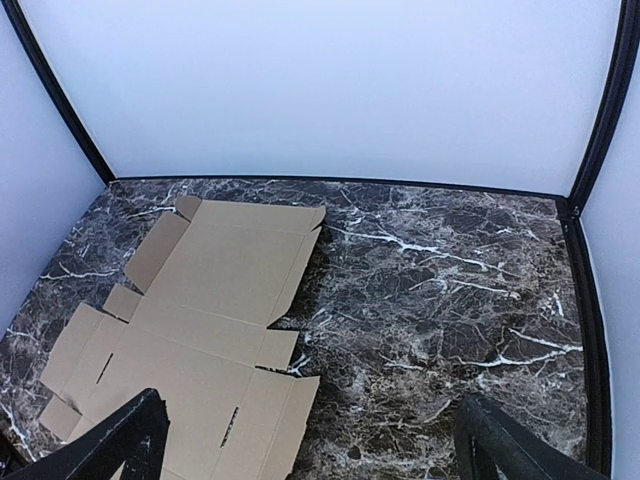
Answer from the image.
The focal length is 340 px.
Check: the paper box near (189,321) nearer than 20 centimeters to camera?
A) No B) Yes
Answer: A
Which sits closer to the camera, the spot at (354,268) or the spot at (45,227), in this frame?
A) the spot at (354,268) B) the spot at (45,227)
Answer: A
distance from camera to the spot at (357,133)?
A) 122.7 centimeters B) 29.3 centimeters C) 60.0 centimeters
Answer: C
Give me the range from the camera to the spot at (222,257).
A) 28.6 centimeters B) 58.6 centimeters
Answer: B
